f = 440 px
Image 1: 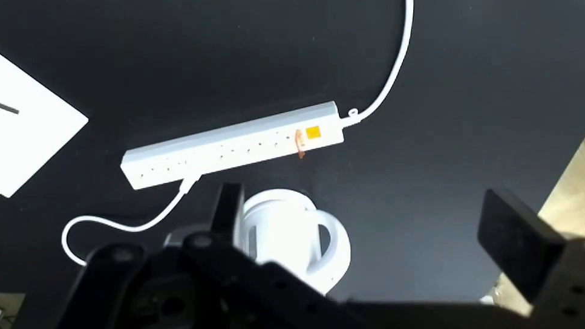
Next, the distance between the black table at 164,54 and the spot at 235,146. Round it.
Around 16cm, point to point.
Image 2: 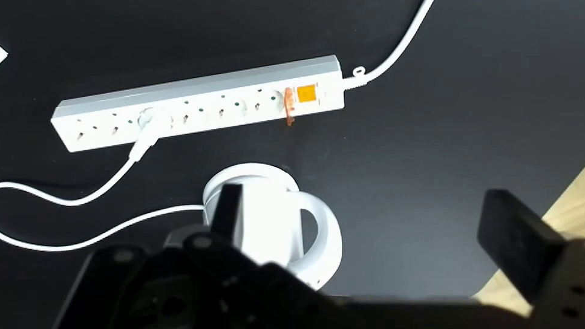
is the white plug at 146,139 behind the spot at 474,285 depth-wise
Nope
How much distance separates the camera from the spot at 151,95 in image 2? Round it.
The spot at 151,95 in image 2 sits about 48cm away.
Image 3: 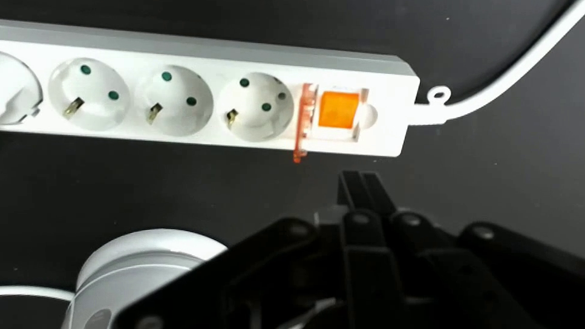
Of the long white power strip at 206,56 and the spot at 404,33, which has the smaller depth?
The long white power strip at 206,56 is closer to the camera.
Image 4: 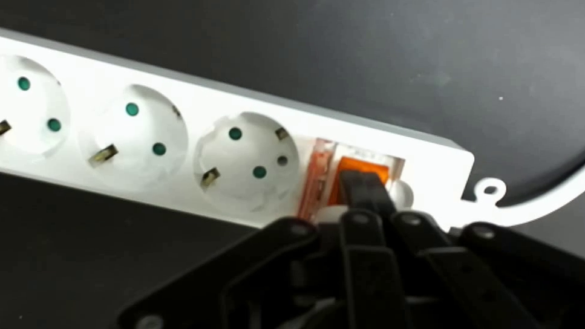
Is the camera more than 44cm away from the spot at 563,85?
Nope
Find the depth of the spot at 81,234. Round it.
That's 21cm.
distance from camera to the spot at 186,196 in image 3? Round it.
The spot at 186,196 in image 3 sits about 30cm away.
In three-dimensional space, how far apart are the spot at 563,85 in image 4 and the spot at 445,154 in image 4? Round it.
My estimate is 8cm.
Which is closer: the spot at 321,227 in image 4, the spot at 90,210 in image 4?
The spot at 321,227 in image 4, I think.
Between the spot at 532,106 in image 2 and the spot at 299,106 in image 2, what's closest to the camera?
Going with the spot at 299,106 in image 2.
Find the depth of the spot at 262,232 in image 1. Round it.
Maybe 67cm.
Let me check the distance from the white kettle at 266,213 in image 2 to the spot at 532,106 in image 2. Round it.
Close to 36cm.
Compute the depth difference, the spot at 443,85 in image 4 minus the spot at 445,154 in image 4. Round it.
I'd say 3cm.
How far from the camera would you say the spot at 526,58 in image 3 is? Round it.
Maybe 27cm.
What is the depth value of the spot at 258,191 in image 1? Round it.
The camera is 73cm from the spot at 258,191 in image 1.
